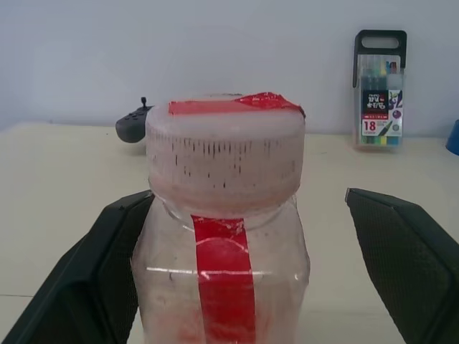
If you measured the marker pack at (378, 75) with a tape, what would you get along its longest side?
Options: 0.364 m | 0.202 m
0.202 m
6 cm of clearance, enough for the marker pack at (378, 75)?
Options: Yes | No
No
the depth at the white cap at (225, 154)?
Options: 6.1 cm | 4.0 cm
6.1 cm
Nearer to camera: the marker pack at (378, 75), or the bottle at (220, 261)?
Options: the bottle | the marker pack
the bottle
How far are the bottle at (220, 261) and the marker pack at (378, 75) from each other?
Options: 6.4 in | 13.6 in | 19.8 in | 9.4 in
19.8 in
